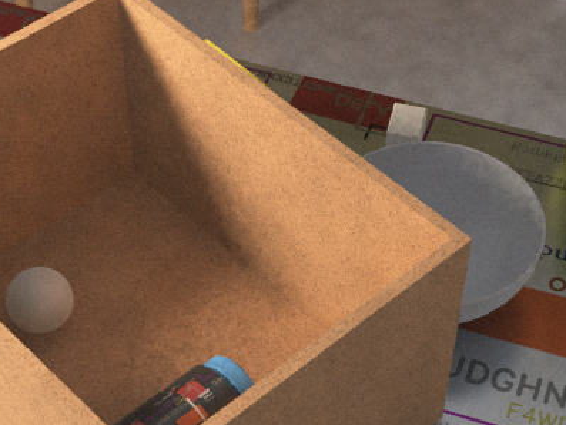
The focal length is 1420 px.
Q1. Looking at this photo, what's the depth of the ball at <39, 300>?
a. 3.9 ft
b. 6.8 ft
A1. a

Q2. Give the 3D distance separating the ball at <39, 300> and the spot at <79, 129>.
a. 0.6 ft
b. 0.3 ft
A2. a

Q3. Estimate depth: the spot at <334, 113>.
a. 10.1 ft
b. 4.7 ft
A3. b

